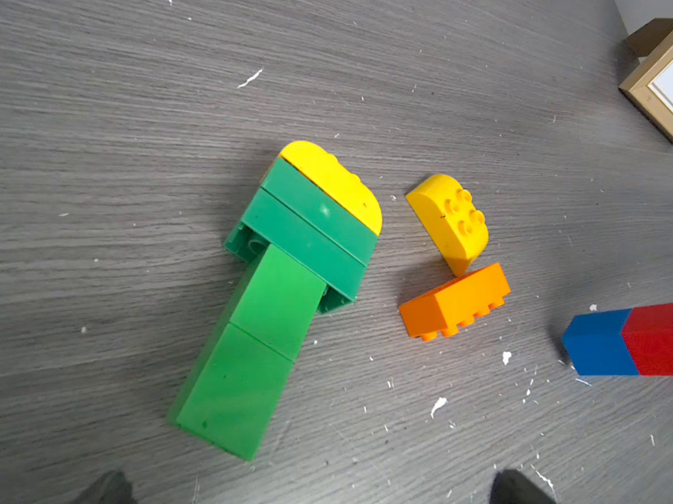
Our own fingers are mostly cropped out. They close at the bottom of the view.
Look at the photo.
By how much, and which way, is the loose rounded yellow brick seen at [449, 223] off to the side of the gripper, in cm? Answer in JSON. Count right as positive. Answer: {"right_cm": 9.2}
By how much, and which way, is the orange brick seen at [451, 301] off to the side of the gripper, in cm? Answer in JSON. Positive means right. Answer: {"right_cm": 7.9}
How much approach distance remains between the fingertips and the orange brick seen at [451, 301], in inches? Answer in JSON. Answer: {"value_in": 4.5}
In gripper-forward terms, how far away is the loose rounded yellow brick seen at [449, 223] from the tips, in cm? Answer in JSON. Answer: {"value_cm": 16.7}
